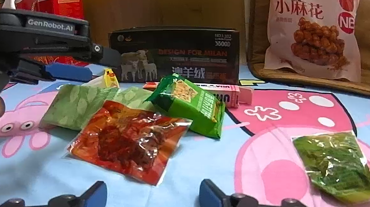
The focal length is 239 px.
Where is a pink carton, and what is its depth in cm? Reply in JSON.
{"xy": [234, 93], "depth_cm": 26.2}
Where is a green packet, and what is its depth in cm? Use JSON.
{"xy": [190, 105], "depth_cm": 21.7}
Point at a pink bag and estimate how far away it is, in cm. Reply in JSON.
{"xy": [311, 21], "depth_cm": 32.3}
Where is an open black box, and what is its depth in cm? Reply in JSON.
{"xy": [174, 56], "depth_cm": 33.9}
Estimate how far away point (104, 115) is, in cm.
21.7
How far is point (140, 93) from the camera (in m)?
0.262
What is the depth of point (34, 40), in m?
0.148
